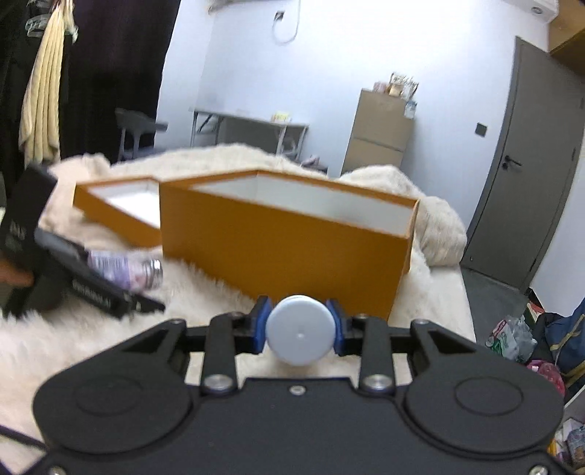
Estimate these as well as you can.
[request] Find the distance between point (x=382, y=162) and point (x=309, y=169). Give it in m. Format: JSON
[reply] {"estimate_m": 0.582}
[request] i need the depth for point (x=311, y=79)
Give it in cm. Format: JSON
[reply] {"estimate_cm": 206.9}
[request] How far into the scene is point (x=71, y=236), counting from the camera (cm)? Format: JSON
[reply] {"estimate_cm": 35.7}
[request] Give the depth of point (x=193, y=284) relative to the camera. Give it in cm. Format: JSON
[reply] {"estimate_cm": 29.3}
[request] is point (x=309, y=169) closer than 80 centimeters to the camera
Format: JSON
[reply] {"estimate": false}
